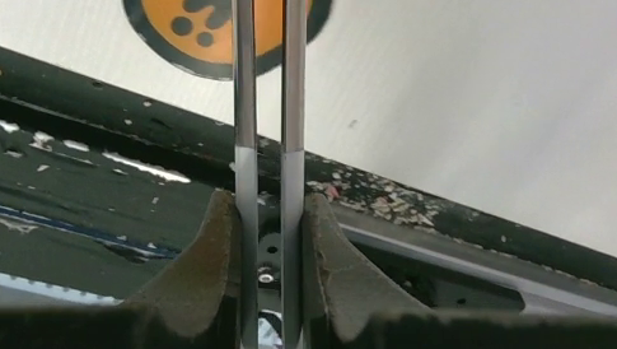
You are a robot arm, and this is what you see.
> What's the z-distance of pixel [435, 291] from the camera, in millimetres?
I'd say 366 mm.
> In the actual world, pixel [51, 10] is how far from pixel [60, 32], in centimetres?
That's roughly 1 cm.
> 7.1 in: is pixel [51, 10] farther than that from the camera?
yep
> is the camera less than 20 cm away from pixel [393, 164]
nope
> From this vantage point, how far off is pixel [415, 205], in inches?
14 in, roughly.
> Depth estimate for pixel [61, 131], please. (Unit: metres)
It's 0.28 m away.
